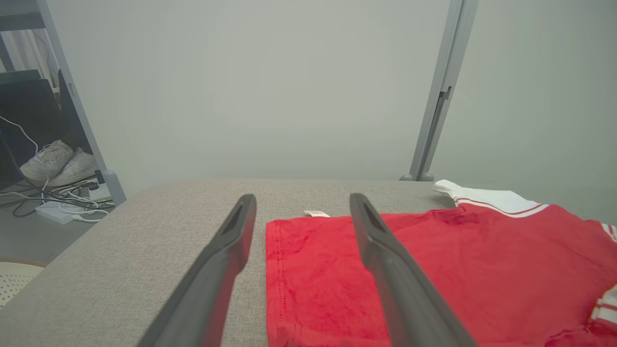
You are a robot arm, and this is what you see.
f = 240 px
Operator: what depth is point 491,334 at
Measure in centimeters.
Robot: around 18.8 centimeters
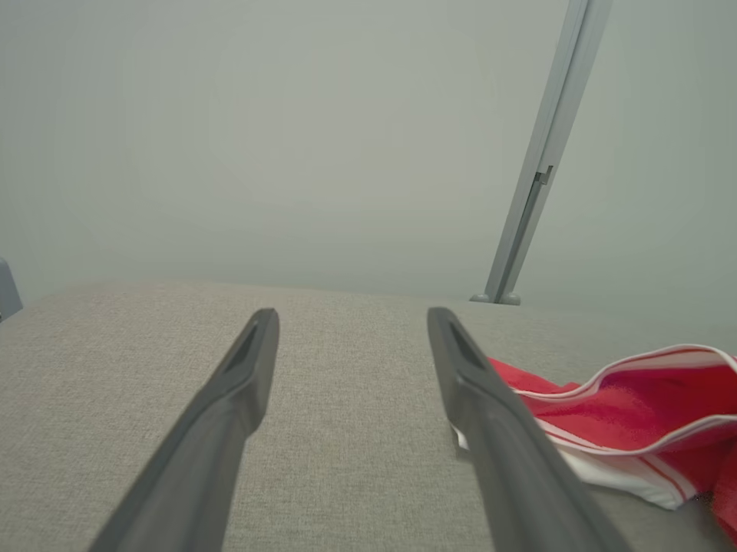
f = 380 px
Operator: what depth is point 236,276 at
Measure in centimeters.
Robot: around 73.2 centimeters
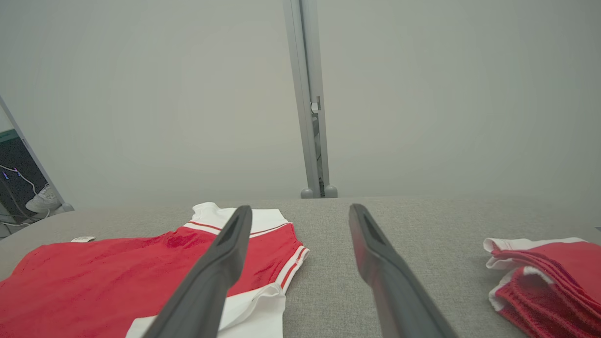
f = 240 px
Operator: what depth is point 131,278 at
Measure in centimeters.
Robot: around 27.7 centimeters
